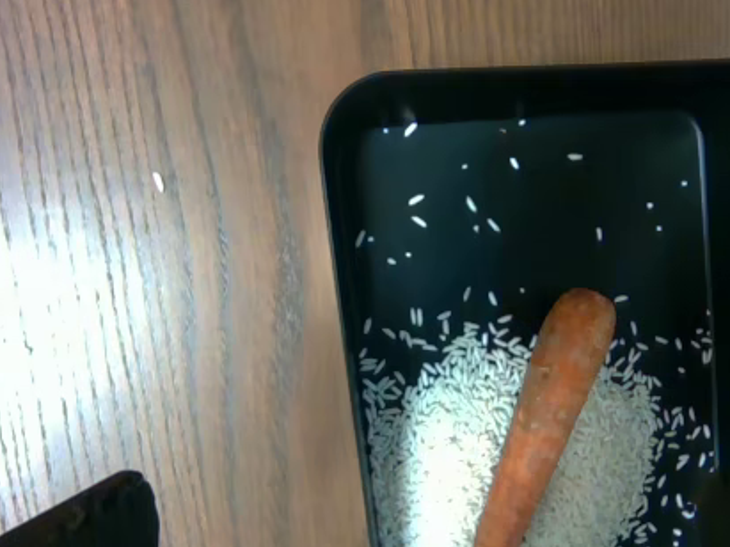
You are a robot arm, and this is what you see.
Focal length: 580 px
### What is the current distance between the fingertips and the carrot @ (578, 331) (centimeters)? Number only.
14.2

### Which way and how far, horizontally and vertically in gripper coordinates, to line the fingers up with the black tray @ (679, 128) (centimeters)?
right by 11.6 / up by 2.6

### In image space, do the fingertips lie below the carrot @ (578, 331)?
yes

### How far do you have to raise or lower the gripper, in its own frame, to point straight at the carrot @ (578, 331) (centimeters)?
down by 3.8

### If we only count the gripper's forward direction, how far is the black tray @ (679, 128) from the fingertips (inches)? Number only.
7.6

